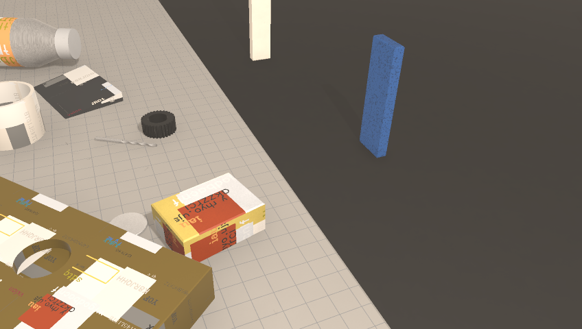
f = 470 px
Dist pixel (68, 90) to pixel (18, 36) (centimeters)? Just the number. 8
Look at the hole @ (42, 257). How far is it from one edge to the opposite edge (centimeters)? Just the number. 3
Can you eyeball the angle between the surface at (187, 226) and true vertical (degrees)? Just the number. 90
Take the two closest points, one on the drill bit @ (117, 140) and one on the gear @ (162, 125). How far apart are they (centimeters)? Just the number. 1
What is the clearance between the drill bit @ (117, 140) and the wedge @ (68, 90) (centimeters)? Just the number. 5
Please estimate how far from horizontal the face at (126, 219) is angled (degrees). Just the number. 0
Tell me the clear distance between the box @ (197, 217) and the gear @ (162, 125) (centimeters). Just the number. 10
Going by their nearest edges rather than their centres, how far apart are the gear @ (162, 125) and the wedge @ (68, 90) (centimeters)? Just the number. 5
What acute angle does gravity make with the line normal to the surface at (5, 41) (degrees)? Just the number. 68
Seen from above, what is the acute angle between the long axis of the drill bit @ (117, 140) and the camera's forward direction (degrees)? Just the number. 82
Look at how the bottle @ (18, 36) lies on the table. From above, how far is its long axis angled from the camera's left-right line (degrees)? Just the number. 0
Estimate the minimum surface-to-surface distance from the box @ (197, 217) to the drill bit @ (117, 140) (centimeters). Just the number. 9
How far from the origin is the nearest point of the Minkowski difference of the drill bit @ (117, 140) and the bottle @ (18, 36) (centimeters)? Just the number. 14
